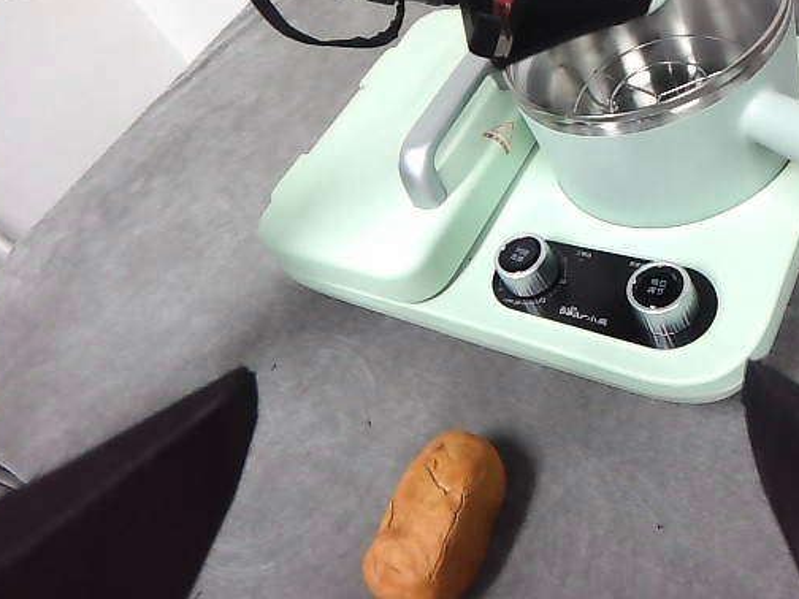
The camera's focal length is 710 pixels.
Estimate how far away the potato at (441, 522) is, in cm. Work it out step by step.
Actual size ≈ 5.6 cm
Edge pixels: (392, 499), (488, 544)
Size in the image = √((488 - 392)² + (544 - 499)²) = 106 px
Distance from the camera = focal length · actual size / size in the image = 710 · 5.6 / 106 = 37.5 cm
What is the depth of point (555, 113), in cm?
36.4
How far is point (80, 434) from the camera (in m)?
0.575
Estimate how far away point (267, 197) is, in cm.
68.7
